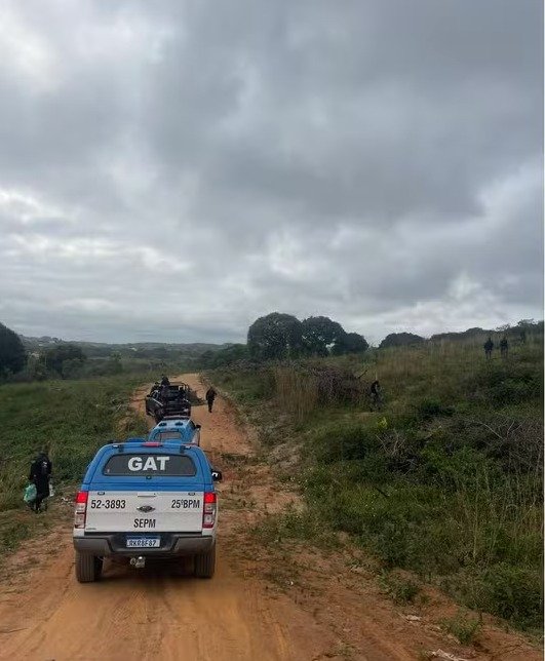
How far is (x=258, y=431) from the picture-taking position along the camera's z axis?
71.6 ft

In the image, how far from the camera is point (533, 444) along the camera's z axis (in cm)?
1176

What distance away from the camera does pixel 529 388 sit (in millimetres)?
16578

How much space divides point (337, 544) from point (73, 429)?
18313 mm

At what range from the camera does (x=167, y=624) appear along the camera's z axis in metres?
6.11

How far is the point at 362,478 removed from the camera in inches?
517

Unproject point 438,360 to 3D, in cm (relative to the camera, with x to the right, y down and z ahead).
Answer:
(771, 140, 2559)

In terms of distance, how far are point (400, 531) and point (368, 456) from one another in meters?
4.90

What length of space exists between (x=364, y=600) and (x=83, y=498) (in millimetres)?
3840

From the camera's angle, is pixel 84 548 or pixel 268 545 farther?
pixel 268 545

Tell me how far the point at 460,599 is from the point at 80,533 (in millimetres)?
4892

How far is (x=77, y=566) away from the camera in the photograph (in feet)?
24.2

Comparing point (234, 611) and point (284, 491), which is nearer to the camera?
point (234, 611)

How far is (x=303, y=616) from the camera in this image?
642 centimetres

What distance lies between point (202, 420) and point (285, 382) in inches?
160

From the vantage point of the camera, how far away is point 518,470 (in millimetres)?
11297

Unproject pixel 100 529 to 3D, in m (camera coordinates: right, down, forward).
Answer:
(-2.22, 2.56, 7.11)

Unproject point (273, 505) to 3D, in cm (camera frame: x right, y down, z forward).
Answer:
(2, 388, 1224)

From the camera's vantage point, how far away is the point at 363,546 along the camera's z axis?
9.11m

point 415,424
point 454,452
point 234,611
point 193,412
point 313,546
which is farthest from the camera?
point 193,412

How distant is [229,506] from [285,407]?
37.7ft

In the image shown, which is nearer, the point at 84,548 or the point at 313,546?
the point at 84,548

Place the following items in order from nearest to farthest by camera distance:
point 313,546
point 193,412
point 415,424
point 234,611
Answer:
1. point 234,611
2. point 313,546
3. point 415,424
4. point 193,412
